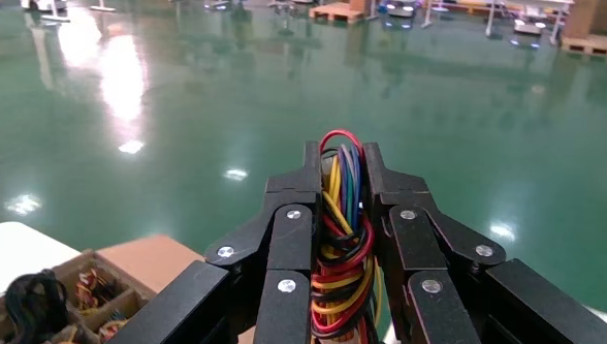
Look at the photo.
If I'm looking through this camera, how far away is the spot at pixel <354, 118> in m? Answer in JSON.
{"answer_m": 3.48}

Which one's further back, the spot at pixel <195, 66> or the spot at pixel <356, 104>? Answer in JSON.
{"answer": "spot at pixel <195, 66>"}

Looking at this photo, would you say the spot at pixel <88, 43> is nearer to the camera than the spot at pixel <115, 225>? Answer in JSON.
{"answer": false}

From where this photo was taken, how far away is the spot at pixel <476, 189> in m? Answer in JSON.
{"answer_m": 2.64}

